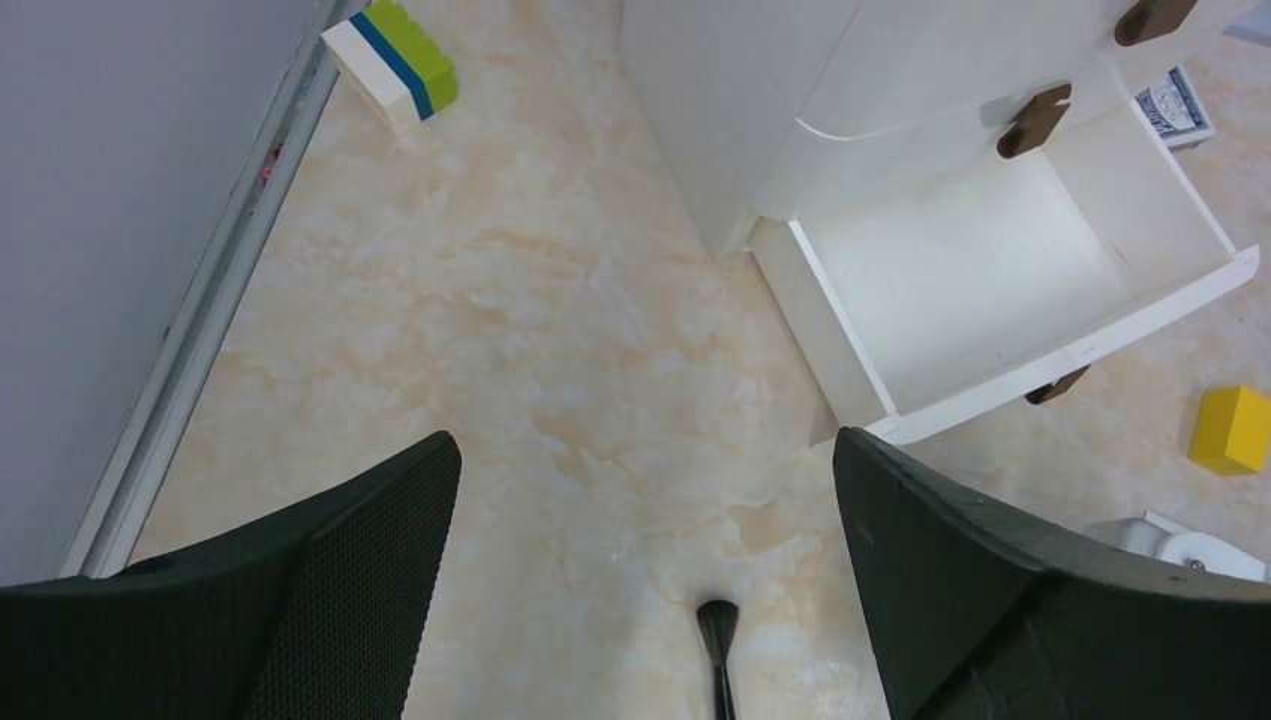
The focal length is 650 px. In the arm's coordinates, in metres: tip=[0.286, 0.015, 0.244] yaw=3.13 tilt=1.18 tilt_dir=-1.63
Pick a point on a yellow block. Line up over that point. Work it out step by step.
Yellow block: pixel (1232, 426)
Spot straight below the gripper: (599, 515)
Offset right in the image ≈ 0.387 m
Offset up in the image ≈ 0.054 m
Image right, in the arm's axes = (cos(yaw), sin(yaw)) = (cos(3.13), sin(3.13)) = (-1.000, 0.012)
Image up, in the arm's axes = (-sin(yaw), cos(yaw)) = (-0.012, -1.000)
Move = offset right · image right + offset up · image up = 0.387 · (-1.000, 0.012) + 0.054 · (-0.012, -1.000) = (-0.388, -0.049) m
Goal = tip + move = (0.286, 0.015) + (-0.388, -0.049) = (-0.102, -0.034) m
Distance to move = √((-0.388)² + (-0.049)²) = 0.391 m
Lined up to begin with (within 0.02 m)? 0.391 ≥ 0.02, so no
